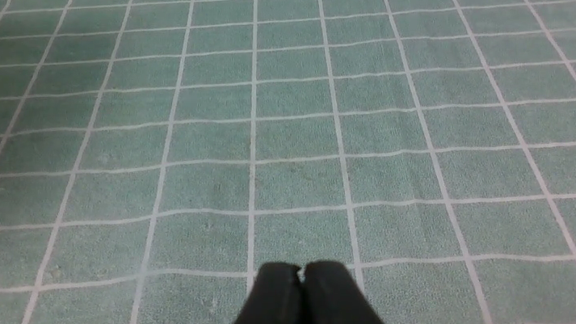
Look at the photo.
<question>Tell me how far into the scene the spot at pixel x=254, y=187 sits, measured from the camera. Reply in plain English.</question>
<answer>It's roughly 37.4 cm from the lens.</answer>
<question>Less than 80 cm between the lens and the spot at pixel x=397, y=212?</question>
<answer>Yes.</answer>
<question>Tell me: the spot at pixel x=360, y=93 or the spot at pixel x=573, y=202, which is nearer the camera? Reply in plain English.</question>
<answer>The spot at pixel x=573, y=202 sits closer.</answer>
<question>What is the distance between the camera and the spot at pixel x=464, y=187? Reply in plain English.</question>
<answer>Around 36.3 cm.</answer>
